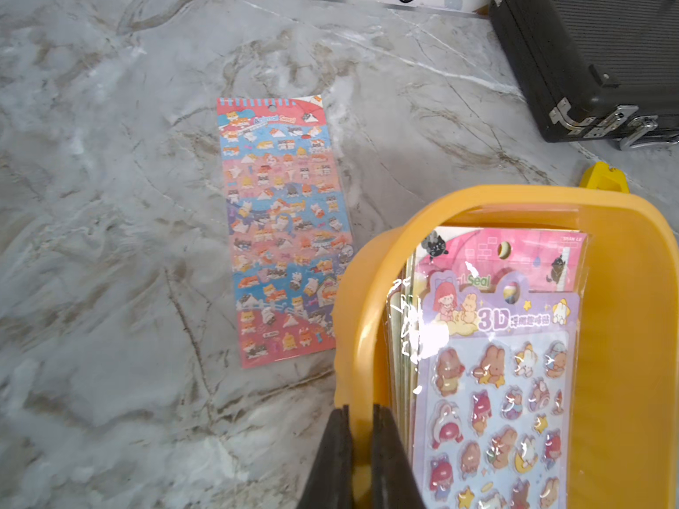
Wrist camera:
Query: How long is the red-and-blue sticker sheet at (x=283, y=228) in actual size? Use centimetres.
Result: 21
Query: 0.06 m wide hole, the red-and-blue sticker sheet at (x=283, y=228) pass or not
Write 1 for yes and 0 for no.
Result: 0
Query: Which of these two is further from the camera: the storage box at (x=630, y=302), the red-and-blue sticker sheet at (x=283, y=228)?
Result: red-and-blue sticker sheet
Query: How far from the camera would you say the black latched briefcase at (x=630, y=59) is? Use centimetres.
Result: 30
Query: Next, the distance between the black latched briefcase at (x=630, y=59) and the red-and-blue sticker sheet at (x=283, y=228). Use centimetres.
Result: 38
